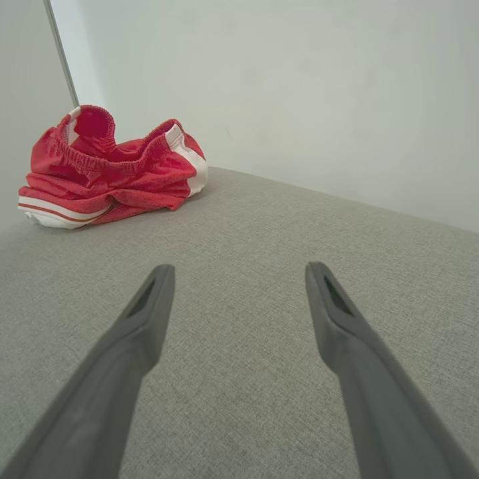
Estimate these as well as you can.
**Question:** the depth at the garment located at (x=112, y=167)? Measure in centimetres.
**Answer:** It's about 35.2 cm away.

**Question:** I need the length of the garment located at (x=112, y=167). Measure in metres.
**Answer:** close to 0.216 m

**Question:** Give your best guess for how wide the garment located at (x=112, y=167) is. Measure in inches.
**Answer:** Approximately 5.1 in.

